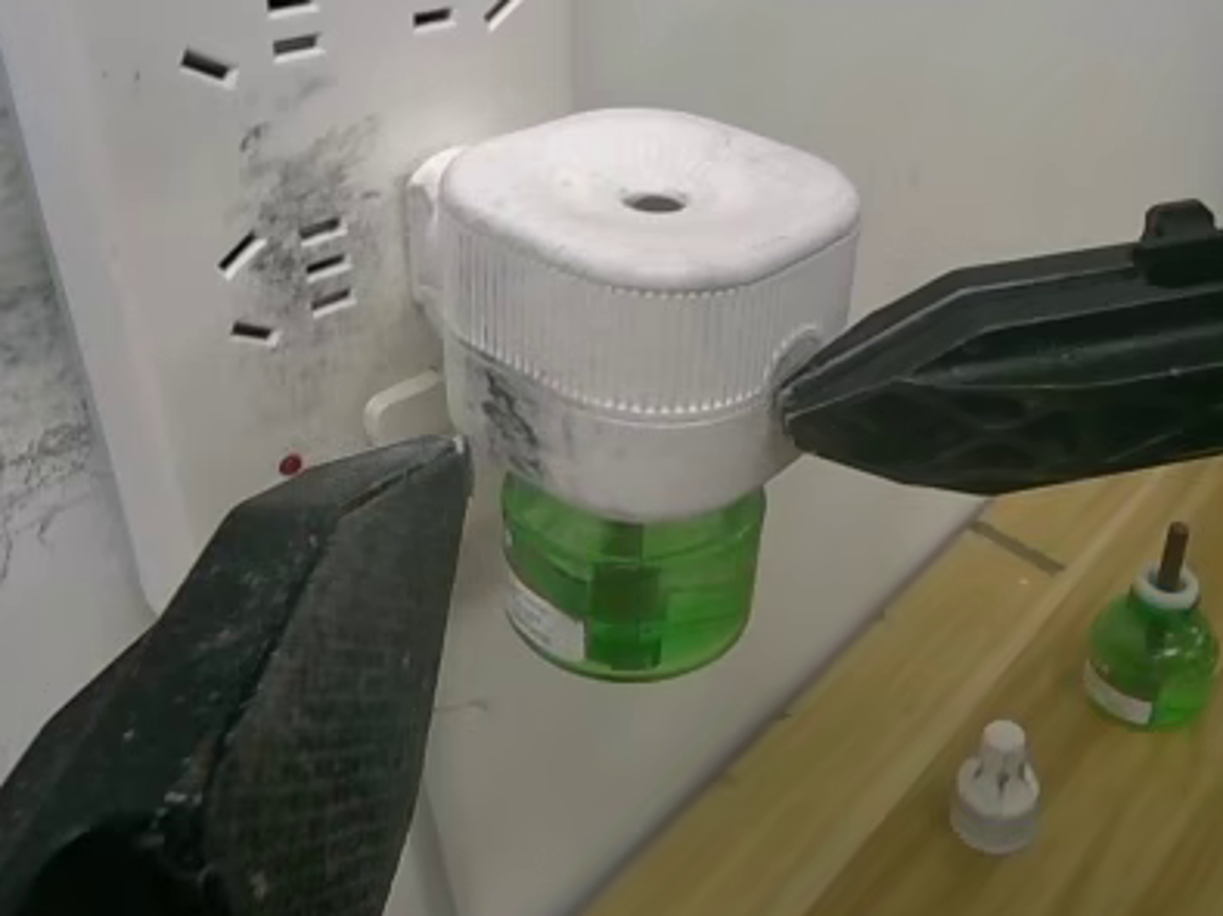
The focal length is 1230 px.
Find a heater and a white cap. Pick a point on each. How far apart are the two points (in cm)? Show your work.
Heater: pixel (647, 308), depth ≈ 15.4 cm
White cap: pixel (994, 790), depth ≈ 37.4 cm
Difference in the image plane ≈ 16.2 cm
Depth difference = 37.4 − 15.4 = 22.0 cm
Distance = √(difference in the image plane² + depth difference²) = √(16.2² + 22.0²) = 27.3 cm
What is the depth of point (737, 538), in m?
0.19
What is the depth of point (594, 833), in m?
0.38
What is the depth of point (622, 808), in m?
0.38
